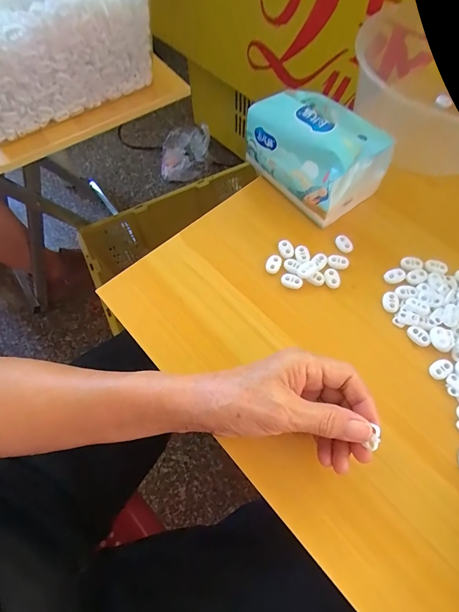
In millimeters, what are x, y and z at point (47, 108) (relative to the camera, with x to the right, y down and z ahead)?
(-240, -260, 428)

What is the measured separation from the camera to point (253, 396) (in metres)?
0.229

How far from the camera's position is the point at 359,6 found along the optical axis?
54.9 cm

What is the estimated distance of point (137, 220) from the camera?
78.2 cm

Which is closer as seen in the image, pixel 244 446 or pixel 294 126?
pixel 244 446

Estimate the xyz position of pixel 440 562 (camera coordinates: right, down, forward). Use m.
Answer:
(0.156, 0.190, 0.240)

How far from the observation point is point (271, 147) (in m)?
0.364

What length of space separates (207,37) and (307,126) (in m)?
0.848

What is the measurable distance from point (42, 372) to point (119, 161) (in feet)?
3.465

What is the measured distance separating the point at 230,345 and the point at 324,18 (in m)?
0.628

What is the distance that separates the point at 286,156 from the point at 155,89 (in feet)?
0.922

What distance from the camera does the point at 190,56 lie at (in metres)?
0.955

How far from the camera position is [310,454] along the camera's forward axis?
271mm

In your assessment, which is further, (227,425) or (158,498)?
(158,498)

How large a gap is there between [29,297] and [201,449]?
1.988 feet

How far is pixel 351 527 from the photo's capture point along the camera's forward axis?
0.254m

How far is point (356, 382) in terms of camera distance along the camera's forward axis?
0.240 m

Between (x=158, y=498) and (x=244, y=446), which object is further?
(x=158, y=498)

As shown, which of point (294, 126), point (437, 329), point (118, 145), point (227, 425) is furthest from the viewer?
point (118, 145)

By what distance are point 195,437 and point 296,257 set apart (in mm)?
583

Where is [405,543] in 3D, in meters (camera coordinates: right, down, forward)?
(0.132, 0.178, 0.245)

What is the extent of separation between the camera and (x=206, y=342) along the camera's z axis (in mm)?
321

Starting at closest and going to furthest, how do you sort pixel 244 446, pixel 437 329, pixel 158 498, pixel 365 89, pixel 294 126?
1. pixel 244 446
2. pixel 437 329
3. pixel 294 126
4. pixel 365 89
5. pixel 158 498
